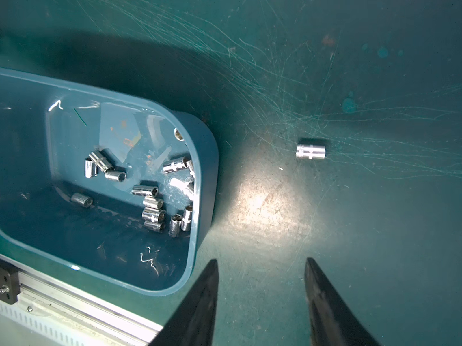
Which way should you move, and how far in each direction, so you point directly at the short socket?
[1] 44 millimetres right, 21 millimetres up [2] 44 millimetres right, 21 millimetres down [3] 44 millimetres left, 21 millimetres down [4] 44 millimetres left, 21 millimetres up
1
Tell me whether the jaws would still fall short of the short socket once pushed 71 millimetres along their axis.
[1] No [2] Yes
2
